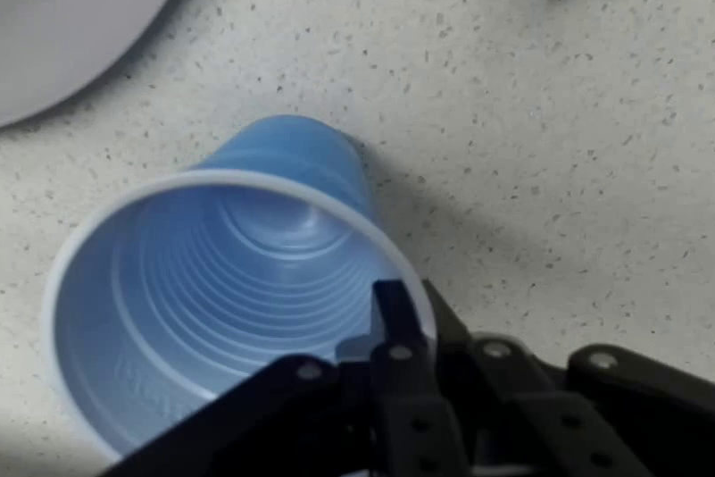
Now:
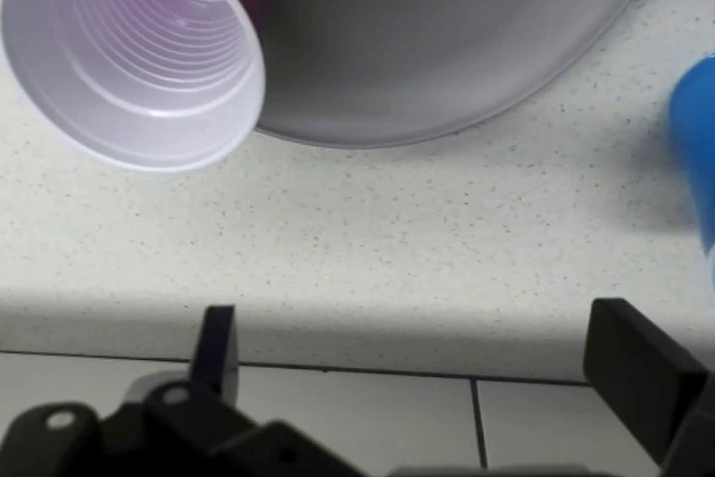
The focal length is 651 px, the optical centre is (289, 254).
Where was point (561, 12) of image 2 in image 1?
[84, 8]
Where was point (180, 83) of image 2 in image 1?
out of view
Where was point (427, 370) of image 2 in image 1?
out of view
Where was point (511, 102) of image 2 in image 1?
[18, 114]
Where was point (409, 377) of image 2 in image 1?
out of view
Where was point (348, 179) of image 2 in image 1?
out of view
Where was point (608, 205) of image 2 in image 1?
hidden
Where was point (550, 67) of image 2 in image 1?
[70, 80]
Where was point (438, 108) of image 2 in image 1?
out of view
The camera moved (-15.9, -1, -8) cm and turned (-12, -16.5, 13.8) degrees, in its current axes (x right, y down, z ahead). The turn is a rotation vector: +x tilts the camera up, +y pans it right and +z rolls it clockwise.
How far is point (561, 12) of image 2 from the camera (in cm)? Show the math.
In image 1: (84, 8)
Lens distortion: small
With the camera's turn undone = (84, 8) rotated by (12, 16.5, -13.8) degrees = (196, -103)
Disparity in x = 196 − 561 = -365 px
Pixels from centre = 196 − 289 = -93 px
Depth = (focal length × move right − pixels from centre × move ahead) ÷ disparity = (651 × (-15.9) − (-93) × (-8)) ÷ (-365) = (-10350.9 − 744) ÷ (-365) = -11094.9 ÷ (-365) = 30.4 cm
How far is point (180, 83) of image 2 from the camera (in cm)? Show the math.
In image 1: out of view, so can't triangulate
Depth ≈ 27.6 cm
